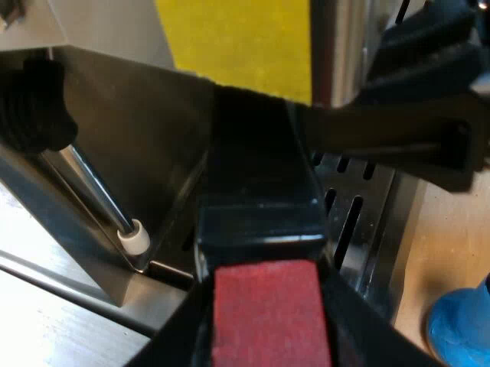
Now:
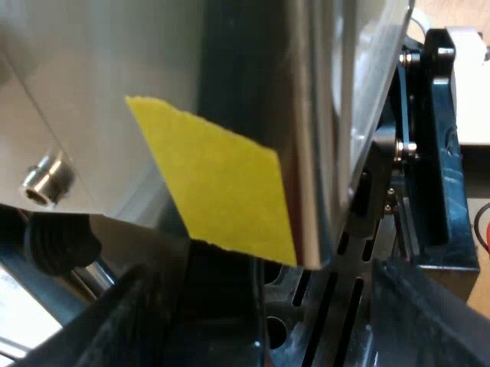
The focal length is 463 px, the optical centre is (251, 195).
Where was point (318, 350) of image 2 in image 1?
hidden
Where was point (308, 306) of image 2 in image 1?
hidden
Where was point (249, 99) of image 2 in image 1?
out of view
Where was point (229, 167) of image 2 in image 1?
out of view
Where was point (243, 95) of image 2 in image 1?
out of view
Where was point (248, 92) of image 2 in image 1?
out of view
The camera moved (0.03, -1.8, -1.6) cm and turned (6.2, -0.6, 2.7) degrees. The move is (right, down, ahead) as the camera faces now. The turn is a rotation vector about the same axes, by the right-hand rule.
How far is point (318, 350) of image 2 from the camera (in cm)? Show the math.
In image 1: hidden, so can't triangulate
Depth ≈ 25.0 cm
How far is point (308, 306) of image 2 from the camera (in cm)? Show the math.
In image 1: hidden, so can't triangulate
Depth ≈ 26.8 cm
